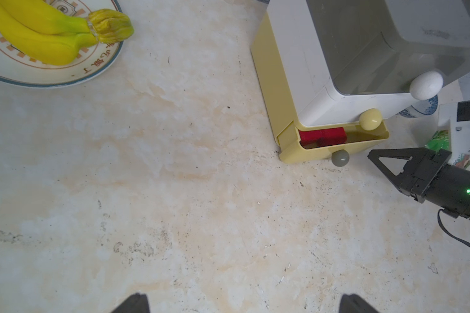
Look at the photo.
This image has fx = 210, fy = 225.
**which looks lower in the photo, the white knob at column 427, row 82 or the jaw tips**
the jaw tips

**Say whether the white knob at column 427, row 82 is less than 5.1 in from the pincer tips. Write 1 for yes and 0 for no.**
0

